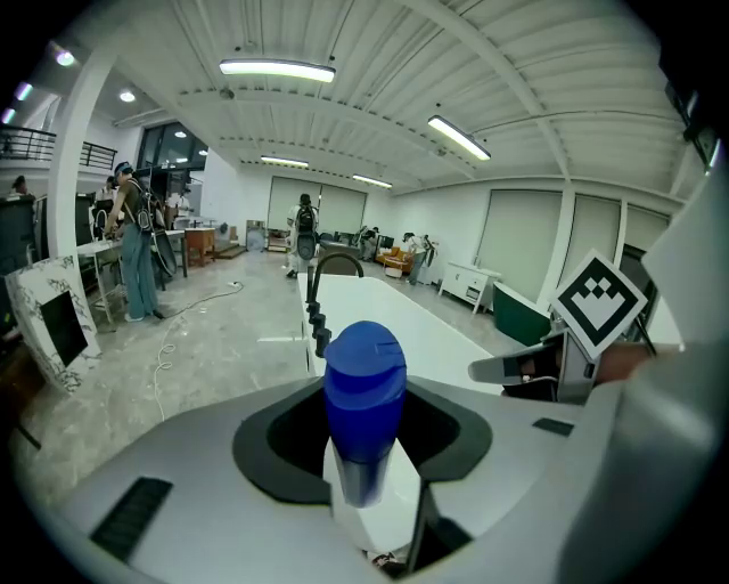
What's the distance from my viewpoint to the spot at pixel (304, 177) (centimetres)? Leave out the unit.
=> 445.5
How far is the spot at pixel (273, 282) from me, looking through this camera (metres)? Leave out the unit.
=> 2.666
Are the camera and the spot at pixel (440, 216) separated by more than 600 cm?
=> no
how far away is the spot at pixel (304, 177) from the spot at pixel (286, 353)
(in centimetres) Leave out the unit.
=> 523.9
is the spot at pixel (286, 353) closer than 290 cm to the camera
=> yes
